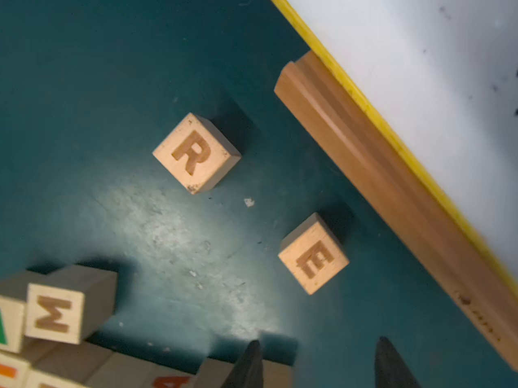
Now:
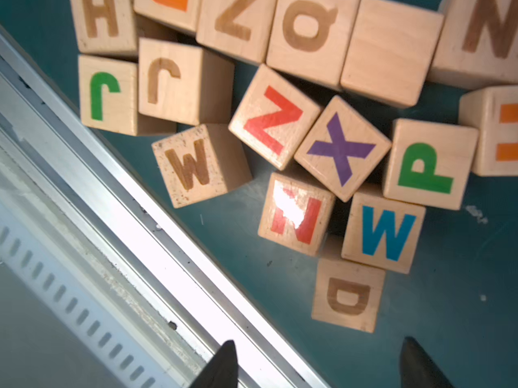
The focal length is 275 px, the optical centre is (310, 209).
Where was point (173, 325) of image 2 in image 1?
out of view
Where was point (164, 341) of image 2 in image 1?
out of view
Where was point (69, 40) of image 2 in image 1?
out of view
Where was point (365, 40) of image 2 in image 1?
out of view
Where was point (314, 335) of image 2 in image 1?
out of view
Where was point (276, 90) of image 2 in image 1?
out of view
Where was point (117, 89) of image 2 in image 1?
out of view
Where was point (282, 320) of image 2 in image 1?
out of view
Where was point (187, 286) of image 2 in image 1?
out of view
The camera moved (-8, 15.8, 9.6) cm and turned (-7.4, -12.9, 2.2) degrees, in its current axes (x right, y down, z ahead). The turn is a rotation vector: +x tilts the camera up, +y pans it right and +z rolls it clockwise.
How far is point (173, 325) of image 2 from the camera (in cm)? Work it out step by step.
Same point in image 1: out of view, so can't triangulate
Estimated depth ≈ 18.5 cm
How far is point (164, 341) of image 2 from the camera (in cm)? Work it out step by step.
Same point in image 1: out of view, so can't triangulate
Estimated depth ≈ 18.5 cm
